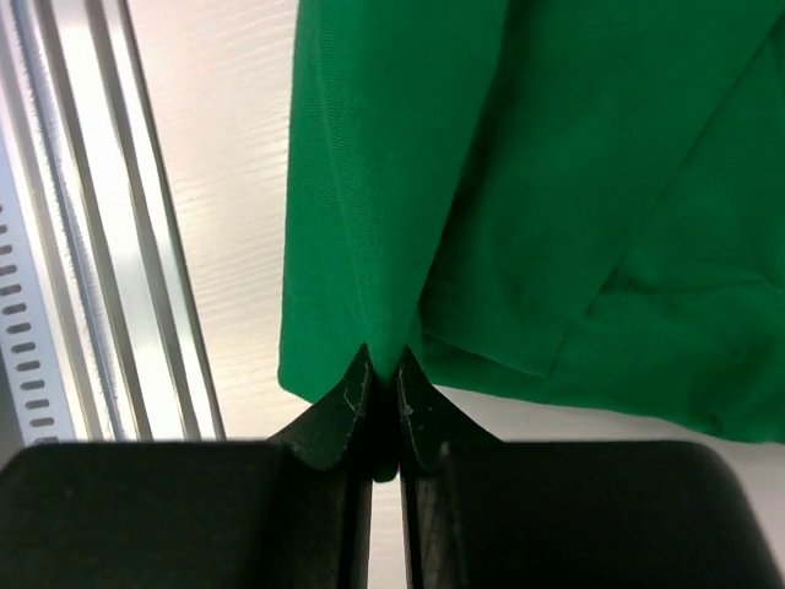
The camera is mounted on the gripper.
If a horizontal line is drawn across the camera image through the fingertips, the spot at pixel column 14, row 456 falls below it.
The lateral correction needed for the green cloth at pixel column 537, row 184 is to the right.
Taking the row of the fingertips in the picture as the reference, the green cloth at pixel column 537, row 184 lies above it.
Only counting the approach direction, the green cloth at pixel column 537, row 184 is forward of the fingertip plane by 7.0 cm.
